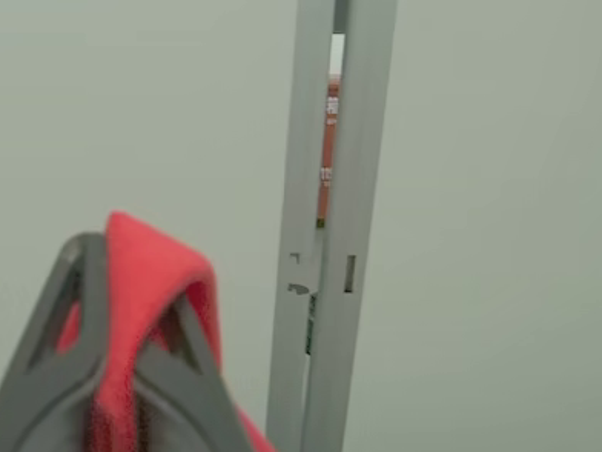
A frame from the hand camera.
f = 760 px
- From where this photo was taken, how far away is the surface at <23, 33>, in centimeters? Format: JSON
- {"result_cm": 56}
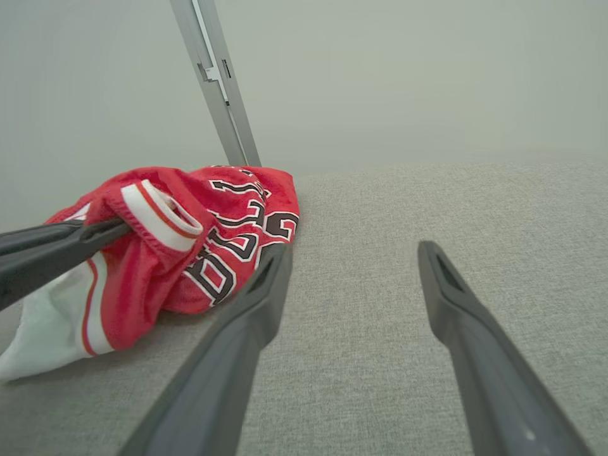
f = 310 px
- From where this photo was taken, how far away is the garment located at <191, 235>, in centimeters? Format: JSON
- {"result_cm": 22}
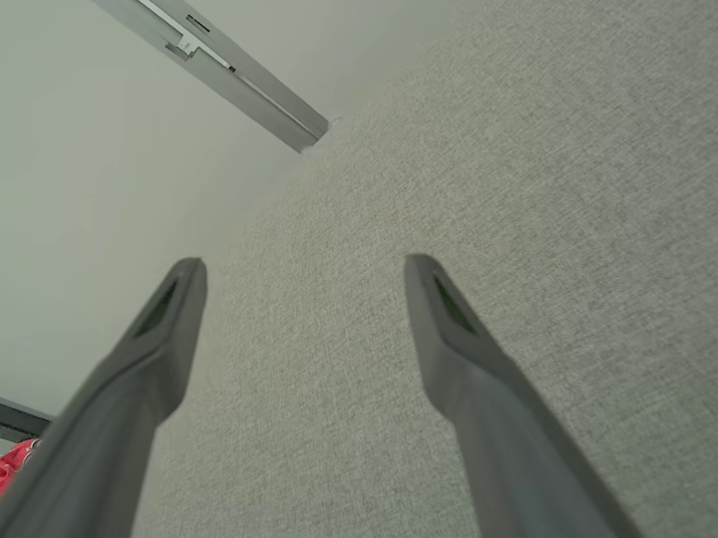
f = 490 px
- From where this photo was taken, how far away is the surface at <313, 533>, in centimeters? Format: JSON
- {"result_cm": 23}
